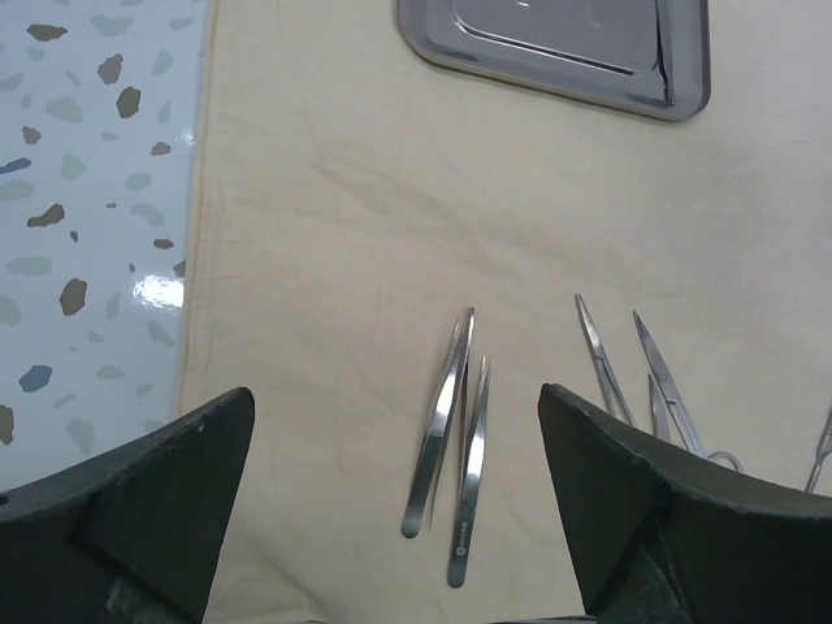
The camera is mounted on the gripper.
- claw tip to the tweezers seen at column 451, row 377 distance: 155 mm
